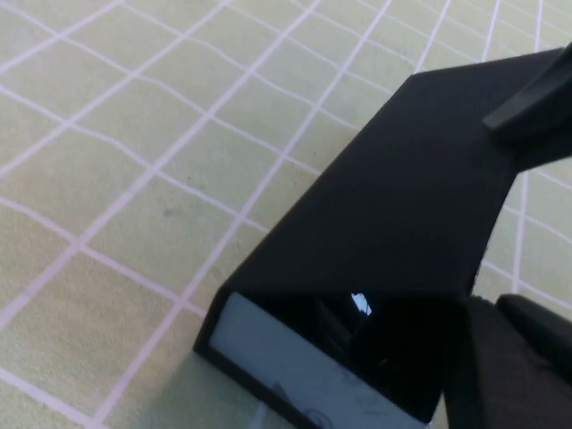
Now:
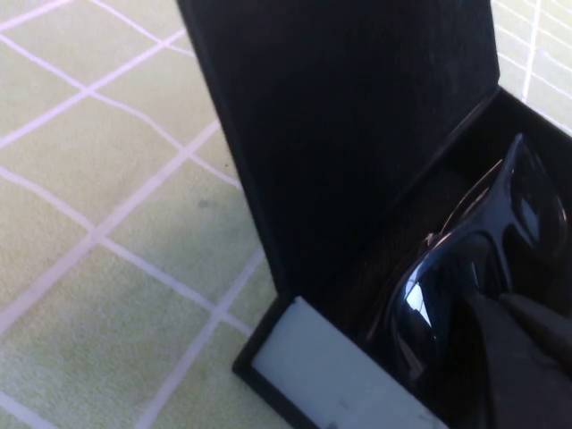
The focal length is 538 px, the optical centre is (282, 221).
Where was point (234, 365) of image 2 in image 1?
[195, 345]
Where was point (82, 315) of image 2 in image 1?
[67, 309]
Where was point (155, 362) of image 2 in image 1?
[128, 343]
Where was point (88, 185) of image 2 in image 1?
[69, 204]
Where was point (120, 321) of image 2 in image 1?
[98, 312]
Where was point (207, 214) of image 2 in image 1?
[172, 220]
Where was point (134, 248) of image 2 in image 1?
[109, 254]
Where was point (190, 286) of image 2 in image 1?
[157, 281]
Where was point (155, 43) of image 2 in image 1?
[126, 74]
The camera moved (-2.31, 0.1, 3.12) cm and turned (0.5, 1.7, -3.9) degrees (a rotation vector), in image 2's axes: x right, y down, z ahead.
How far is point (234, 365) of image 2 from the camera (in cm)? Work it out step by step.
Match in image 1: (195, 345)
Lens distortion: small
With the camera's turn undone = (195, 345) rotated by (-0.5, -1.7, 3.9) degrees = (170, 344)
Shift in x = 170 - 234 = -64 px
Pixels from centre = 170 - 282 = -112 px
Depth = (focal length × move right - pixels from centre × move ahead) / shift = (538 × (-2.31) - (-112) × 3.12) / (-64) = (-1242.78 - (-349.44)) / (-64) = -893.34 / (-64) = 14.0 cm
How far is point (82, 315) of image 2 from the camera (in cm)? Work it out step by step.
Match in image 1: (67, 309)
Lens distortion: small
With the camera's turn undone = (67, 309) rotated by (-0.5, -1.7, 3.9) degrees = (42, 299)
Shift in x = 42 - 82 = -40 px
Pixels from centre = 42 - 282 = -240 px
Depth = (focal length × move right - pixels from centre × move ahead) / shift = (538 × (-2.31) - (-240) × 3.12) / (-40) = (-1242.78 - (-748.8)) / (-40) = -493.98 / (-40) = 12.3 cm
